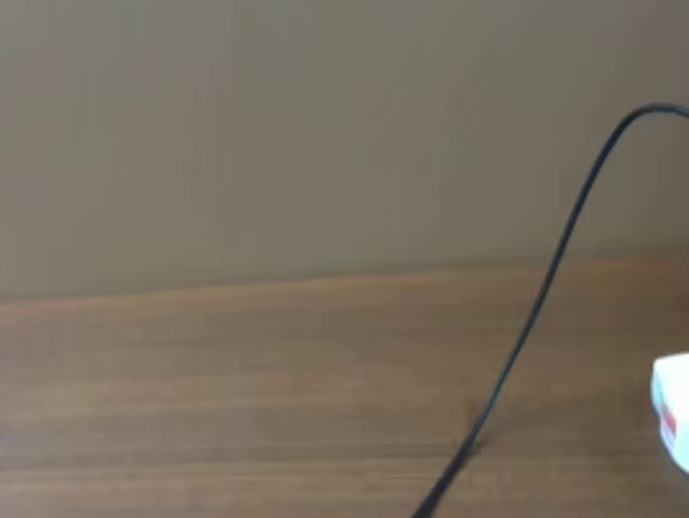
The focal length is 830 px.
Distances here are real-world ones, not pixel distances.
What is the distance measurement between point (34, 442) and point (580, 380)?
317 millimetres

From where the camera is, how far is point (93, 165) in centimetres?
62.9

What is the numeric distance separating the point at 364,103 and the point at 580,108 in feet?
0.487

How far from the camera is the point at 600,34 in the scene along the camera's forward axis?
21.94 inches

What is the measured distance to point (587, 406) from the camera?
0.440 m

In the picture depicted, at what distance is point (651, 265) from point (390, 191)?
0.632 ft

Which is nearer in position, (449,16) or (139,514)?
(139,514)

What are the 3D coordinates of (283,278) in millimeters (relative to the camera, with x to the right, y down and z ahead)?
(-48, 16, 653)

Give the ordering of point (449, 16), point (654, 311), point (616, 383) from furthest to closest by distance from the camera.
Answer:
point (449, 16) → point (654, 311) → point (616, 383)

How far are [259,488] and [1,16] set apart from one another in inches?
15.37

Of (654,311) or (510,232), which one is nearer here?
(654,311)

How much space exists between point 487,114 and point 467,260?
0.112 metres

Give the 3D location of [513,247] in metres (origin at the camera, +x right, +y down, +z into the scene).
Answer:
(0.127, -0.008, 0.626)

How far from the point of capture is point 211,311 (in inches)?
24.21

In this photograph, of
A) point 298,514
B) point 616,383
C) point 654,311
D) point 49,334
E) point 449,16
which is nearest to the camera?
point 298,514

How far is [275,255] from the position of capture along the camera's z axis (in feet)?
2.118

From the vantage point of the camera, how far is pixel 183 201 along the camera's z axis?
634mm

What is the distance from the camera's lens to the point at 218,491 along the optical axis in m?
0.415

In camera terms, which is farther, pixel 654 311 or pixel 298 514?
pixel 654 311

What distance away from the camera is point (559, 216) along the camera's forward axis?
2.008 feet

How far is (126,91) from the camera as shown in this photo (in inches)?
23.72

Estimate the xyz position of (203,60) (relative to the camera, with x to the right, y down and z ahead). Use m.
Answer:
(-0.099, -0.139, 0.588)

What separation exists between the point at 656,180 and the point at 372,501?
1.109 feet
